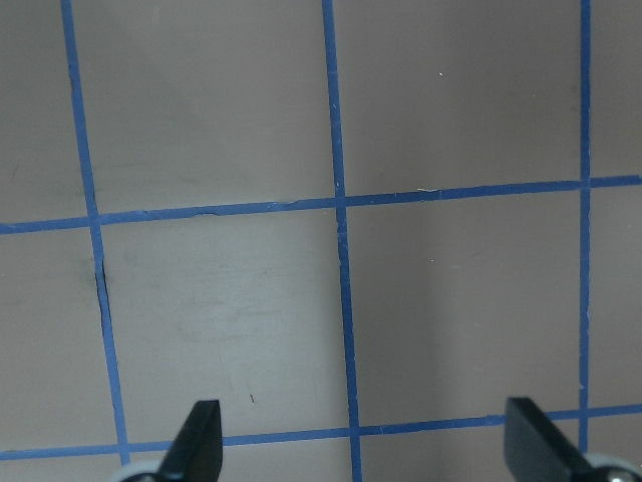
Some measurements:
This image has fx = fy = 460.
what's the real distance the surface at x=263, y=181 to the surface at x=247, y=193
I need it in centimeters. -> Roughly 2.0 cm.
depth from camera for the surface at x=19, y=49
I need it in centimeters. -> Roughly 43.1 cm.
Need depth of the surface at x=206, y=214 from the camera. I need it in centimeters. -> Roughly 45.3 cm.
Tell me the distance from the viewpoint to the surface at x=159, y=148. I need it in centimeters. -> Roughly 44.4 cm.
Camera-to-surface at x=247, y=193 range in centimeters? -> Roughly 45.1 cm.
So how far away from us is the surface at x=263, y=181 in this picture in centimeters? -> Roughly 45.0 cm.
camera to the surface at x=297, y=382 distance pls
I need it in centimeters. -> Roughly 47.6 cm.
